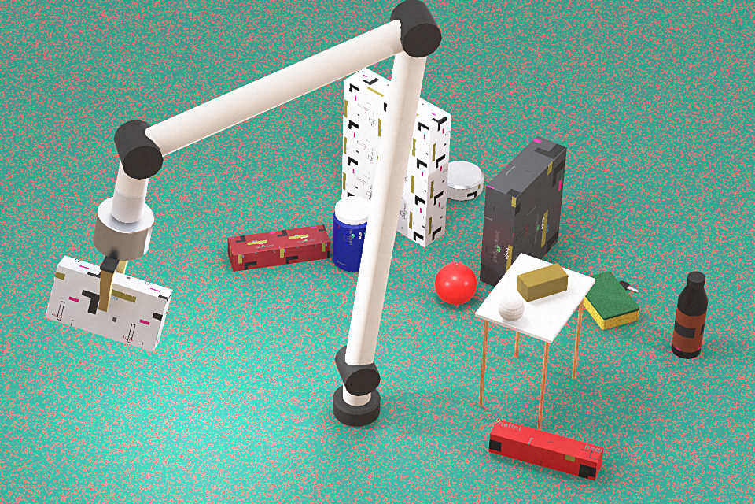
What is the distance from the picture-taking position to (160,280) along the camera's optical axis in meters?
4.153

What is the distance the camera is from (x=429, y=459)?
3.823m

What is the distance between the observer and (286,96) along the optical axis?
3414 mm

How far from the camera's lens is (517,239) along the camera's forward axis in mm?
4088

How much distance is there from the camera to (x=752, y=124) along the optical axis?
455.8 cm

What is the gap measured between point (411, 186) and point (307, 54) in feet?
2.041

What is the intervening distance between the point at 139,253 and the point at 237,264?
2.206ft

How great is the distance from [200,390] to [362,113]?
1.976 ft

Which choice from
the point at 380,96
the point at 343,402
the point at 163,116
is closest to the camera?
the point at 343,402

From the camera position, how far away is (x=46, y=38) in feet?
15.495

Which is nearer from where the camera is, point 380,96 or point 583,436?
point 583,436

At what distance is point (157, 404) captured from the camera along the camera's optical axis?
3.908 m

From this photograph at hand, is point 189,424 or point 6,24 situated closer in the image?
point 189,424

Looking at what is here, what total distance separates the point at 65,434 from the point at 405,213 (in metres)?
0.775

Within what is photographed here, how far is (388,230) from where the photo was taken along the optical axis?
3644mm

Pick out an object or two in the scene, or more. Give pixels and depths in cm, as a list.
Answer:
- ball [511,308]: 374.0 cm
- jar [349,232]: 412.1 cm

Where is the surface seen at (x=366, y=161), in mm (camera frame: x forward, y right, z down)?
(4243, -21, -163)

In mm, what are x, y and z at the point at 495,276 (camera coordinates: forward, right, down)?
(4146, 208, 42)
